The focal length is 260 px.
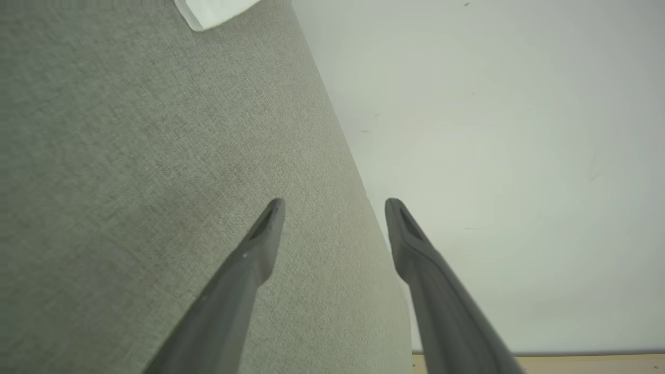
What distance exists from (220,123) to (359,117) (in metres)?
0.457

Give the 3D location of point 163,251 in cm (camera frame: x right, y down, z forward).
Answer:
(-7.6, 3.3, 11.5)

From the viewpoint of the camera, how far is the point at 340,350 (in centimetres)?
24.8

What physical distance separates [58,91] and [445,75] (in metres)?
0.543

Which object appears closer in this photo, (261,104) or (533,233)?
(261,104)

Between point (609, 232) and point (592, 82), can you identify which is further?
point (609, 232)

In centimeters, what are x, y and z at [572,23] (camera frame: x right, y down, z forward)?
(40.4, -26.0, 39.9)

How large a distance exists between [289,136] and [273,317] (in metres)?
0.140

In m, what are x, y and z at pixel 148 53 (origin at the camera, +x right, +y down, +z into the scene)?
(-0.087, -0.060, 0.120)

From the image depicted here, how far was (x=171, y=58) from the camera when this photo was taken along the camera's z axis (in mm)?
130

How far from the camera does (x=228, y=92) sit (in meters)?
0.163

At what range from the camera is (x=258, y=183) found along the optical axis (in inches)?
6.87

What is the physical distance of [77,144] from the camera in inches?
3.64

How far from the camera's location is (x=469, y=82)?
489 mm

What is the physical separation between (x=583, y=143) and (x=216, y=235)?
28.02 inches

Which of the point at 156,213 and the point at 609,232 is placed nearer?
the point at 156,213

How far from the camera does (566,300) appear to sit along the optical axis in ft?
2.716

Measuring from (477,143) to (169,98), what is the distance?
23.46 inches

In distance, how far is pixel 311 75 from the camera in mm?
310

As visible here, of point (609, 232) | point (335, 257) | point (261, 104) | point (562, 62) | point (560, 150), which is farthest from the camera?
point (609, 232)

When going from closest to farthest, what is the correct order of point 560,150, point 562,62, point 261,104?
point 261,104 → point 562,62 → point 560,150

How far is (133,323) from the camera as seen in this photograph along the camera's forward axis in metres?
0.102

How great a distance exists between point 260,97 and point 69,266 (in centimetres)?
14.6
